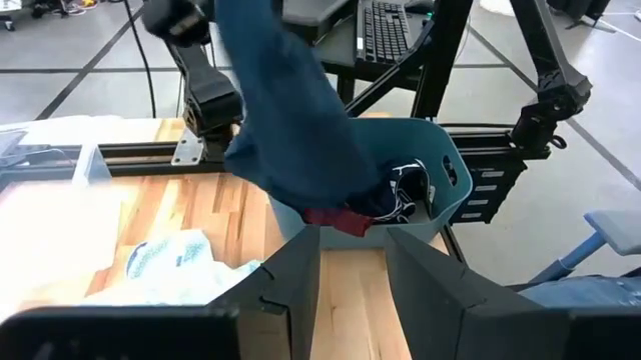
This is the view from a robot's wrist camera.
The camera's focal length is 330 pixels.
By how much should the gripper move forward to bring its tips level with the teal basket at x=441, y=185 in centimetres? Return JSON. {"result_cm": 36.8}
Is the teal basket at x=441, y=185 right of the gripper or left of it? Return JSON. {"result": "right"}
